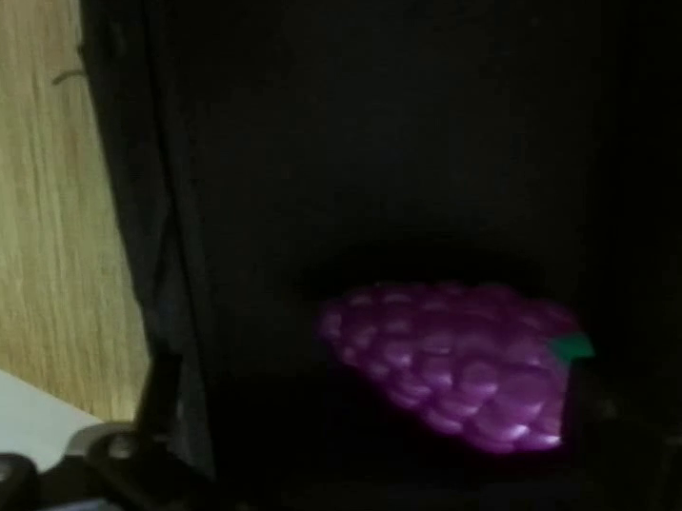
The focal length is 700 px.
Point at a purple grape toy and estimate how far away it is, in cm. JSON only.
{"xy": [451, 369], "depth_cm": 18.6}
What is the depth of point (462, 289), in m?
0.20
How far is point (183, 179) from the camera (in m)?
0.20
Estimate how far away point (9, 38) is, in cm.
18.8
